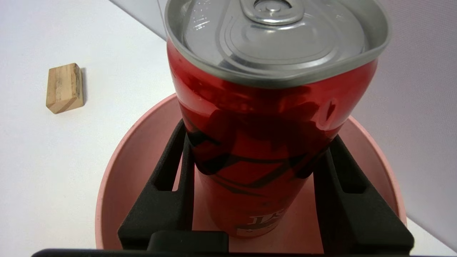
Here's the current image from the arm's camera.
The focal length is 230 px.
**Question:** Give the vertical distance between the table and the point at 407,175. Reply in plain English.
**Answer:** It's 32 mm up.

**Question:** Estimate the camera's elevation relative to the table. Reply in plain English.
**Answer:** It's 193 mm up.

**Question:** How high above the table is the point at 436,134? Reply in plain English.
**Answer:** Its height is 75 mm.

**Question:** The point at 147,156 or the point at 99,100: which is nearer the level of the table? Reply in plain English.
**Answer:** It's the point at 99,100.

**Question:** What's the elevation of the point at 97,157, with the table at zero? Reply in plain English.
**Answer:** It's 0 mm up.

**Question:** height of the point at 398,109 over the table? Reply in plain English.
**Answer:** It's 77 mm up.

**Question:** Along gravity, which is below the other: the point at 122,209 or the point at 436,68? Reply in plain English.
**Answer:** It's the point at 122,209.

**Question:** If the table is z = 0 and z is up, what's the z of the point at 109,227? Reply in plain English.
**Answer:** Its height is 73 mm.

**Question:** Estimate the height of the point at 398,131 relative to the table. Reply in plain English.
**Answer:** Its height is 62 mm.

